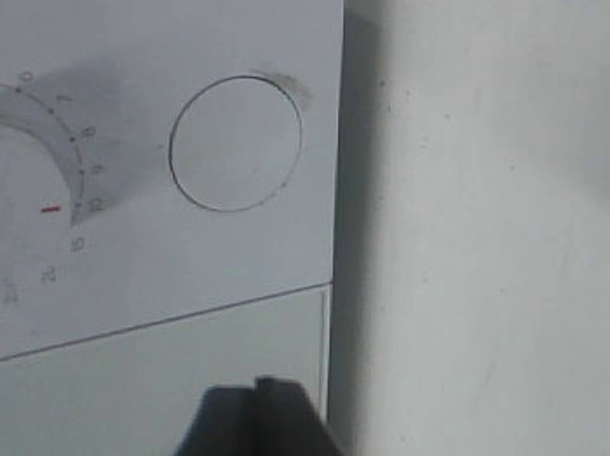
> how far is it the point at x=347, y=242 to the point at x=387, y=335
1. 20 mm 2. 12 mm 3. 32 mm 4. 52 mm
3
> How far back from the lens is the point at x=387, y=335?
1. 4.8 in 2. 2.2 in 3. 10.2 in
3
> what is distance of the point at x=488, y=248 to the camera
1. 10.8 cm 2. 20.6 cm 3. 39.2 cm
2
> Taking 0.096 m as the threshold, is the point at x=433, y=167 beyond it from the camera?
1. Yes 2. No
1
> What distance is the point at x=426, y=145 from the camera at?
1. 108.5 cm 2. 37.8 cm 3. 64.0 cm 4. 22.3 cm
4
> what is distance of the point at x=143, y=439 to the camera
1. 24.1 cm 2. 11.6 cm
1
